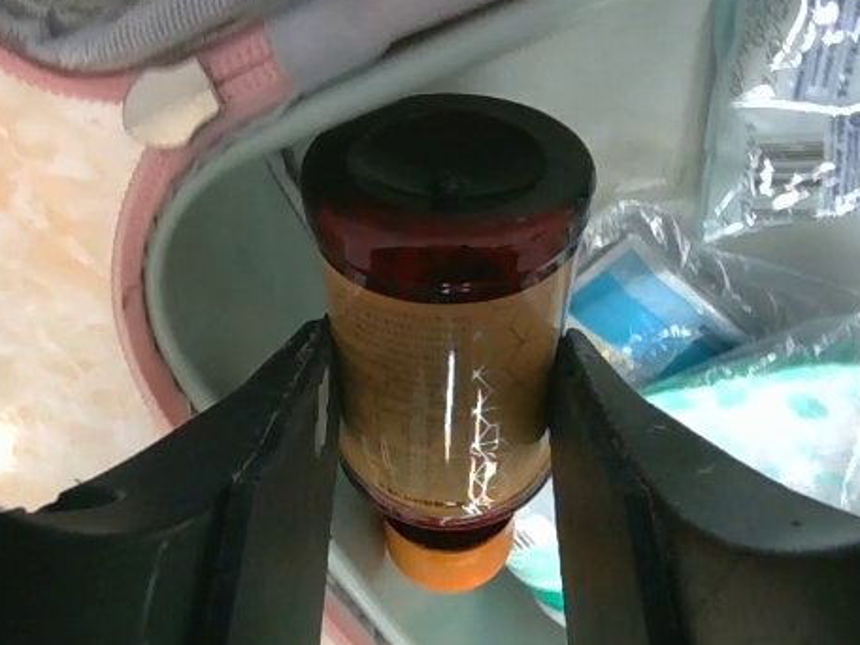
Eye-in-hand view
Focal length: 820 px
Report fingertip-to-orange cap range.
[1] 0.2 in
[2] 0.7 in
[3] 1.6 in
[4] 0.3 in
3
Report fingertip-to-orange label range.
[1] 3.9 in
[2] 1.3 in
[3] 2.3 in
2
